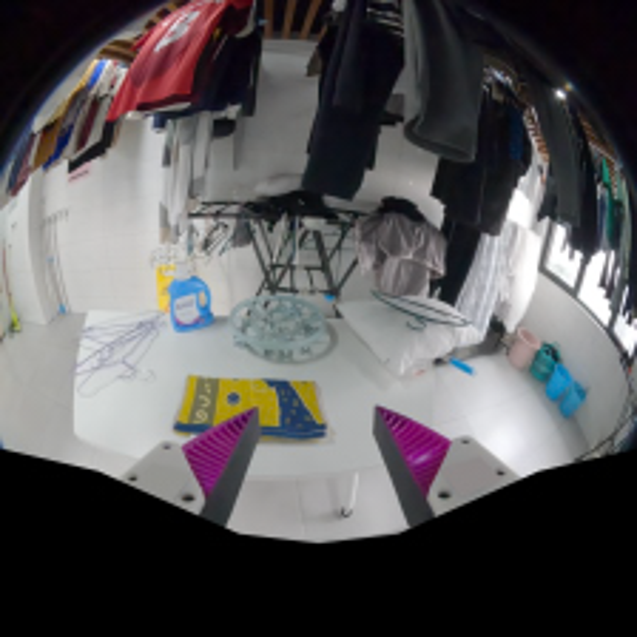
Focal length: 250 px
Depth to the white table at (115, 399), please. [mm]
458 millimeters
Depth to the surface at (163, 135), please. [mm]
1122 millimeters
Depth to the surface at (479, 271), please. [mm]
1544 millimeters
Depth to the surface at (143, 143), please. [mm]
1102 millimeters
Depth to the surface at (166, 226), please. [mm]
1020 millimeters
Depth to the surface at (135, 382), please. [mm]
532 millimeters
Measure how far the surface at (163, 135) and the white table at (115, 399) are from each other. [mm]
1773 millimeters
How far away from the viewer does the surface at (265, 226) sit? [mm]
1647 millimeters
